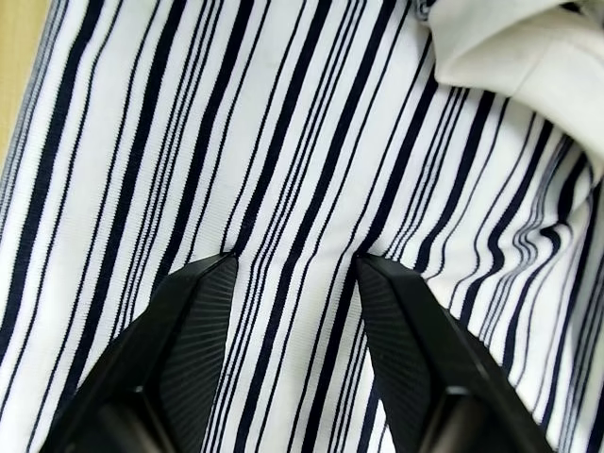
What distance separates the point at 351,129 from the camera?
0.292 ft

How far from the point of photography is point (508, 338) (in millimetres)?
106

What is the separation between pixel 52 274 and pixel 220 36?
0.288 ft

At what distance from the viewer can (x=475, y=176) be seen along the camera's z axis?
0.09 m

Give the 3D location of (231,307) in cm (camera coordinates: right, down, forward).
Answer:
(-2.4, 2.2, 9.9)

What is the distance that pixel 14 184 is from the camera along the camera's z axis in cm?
8.3

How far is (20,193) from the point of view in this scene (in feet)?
0.28

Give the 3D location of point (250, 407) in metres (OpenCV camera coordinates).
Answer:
(-0.019, 0.061, 0.107)

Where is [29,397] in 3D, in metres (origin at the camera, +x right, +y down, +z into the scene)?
(-0.090, 0.051, 0.092)

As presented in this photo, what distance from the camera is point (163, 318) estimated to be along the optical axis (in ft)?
0.20

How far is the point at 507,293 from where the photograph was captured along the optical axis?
103mm

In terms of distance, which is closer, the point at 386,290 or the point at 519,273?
the point at 386,290

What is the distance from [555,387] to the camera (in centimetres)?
11.6

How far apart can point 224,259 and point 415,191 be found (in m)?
0.07

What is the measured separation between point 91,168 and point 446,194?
0.365ft

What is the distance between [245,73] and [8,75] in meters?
0.07

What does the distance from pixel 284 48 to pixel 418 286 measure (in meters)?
0.07

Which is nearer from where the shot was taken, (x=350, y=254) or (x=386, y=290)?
(x=386, y=290)

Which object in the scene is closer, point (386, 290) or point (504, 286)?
point (386, 290)

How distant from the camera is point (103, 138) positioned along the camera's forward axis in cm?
8.5
